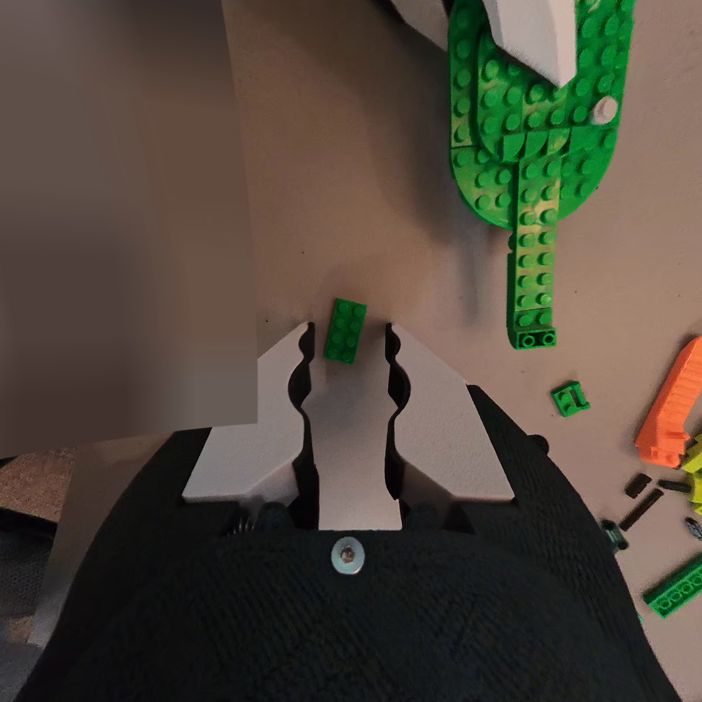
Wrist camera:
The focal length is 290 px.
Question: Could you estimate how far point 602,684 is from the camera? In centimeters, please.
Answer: 4 cm

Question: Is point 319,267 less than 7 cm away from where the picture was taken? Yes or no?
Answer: No

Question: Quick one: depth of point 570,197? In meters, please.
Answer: 0.12 m

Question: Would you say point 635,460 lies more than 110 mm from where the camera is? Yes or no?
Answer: Yes

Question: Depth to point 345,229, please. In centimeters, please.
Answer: 15 cm

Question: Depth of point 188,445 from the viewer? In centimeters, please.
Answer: 7 cm

